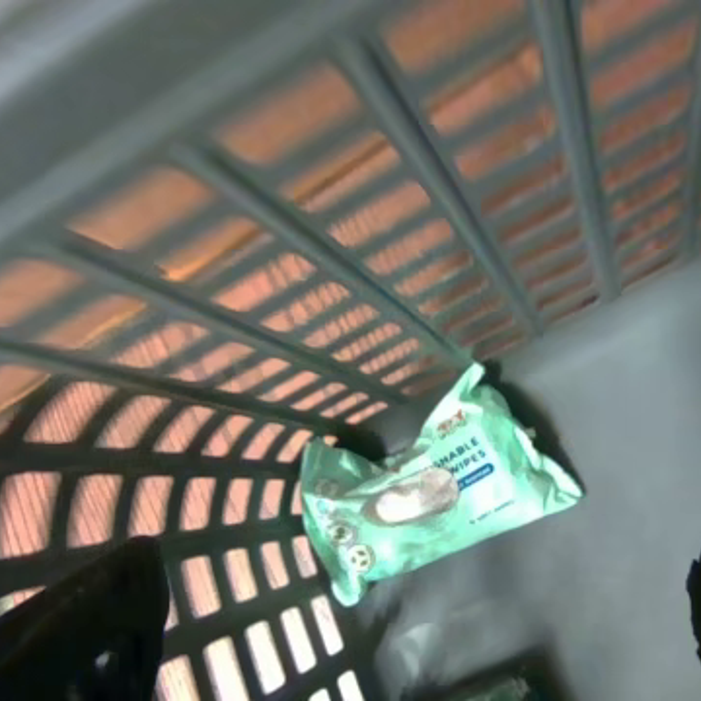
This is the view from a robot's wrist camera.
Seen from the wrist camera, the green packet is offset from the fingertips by 1.0 centimetres left.
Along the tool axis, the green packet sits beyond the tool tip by 14.8 centimetres.
